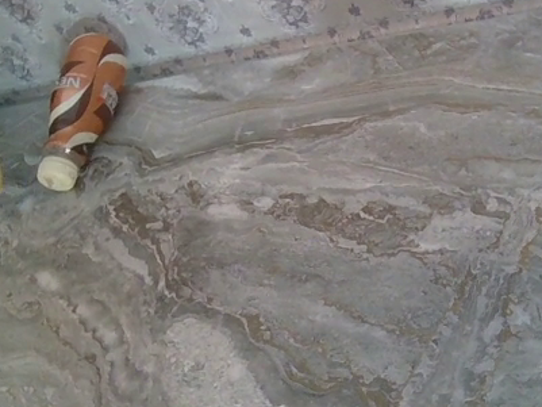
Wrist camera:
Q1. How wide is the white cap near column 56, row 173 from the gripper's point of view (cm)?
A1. 3.4cm

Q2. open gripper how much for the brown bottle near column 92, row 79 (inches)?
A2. 2.2in

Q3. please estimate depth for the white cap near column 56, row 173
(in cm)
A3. 47.7cm

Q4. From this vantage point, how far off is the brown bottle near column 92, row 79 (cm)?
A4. 50.6cm

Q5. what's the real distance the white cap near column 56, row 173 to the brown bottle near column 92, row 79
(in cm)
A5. 10.1cm

